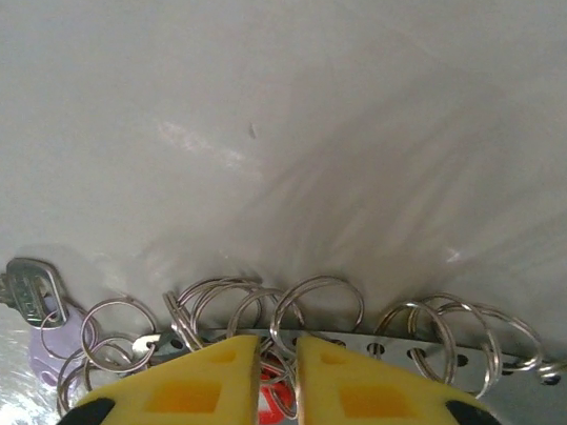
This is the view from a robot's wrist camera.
- Relative to the gripper, how far over to the left or right is the lilac tag seen at (x=48, y=345)? Give it in centimetres. Just the number. Count right as positive.
= -8.1
- Is the red tag seen at (x=268, y=400) inside 3.9cm of the manipulator's finger tips?
= yes
- Left/right offset of the key seen at (x=27, y=286) with respect to the end effector? Give it in centimetres. Just the number. Positive means right.
= -8.0
- What is the distance between the camera and the key seen at (x=27, y=286)? Give it in centimetres. Just the number.
= 13.2
- Along the approach direction, how far must the gripper still advance to reach the lilac tag seen at (x=48, y=345)? Give it in centimetres. Just the number.
= 3.8
